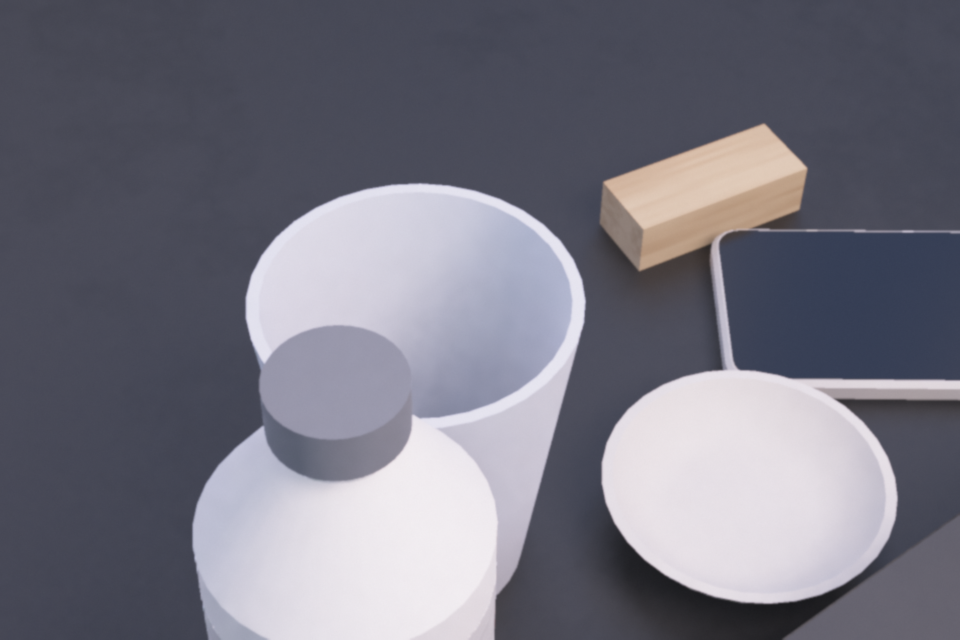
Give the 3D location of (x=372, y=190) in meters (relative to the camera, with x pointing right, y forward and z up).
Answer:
(-0.028, 0.474, 0.034)

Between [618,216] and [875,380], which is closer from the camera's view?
[875,380]

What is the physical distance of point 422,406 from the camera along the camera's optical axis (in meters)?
0.522

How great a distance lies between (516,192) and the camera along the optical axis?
619mm

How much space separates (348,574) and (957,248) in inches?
11.86

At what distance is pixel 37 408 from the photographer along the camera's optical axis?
551 mm

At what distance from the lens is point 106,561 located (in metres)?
0.512

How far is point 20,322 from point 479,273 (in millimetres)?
172

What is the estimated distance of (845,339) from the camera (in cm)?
56.3

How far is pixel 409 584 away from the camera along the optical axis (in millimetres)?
368

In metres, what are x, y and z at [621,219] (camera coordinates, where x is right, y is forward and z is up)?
(0.046, 0.593, 0.033)

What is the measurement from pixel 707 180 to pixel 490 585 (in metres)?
0.241

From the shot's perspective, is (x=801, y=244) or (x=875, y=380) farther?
(x=801, y=244)

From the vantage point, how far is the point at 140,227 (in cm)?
60.5

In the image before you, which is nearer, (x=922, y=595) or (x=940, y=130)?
(x=922, y=595)

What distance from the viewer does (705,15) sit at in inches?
27.10

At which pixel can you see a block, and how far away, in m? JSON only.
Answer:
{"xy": [701, 196], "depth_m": 0.591}

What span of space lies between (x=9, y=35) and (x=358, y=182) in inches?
6.12
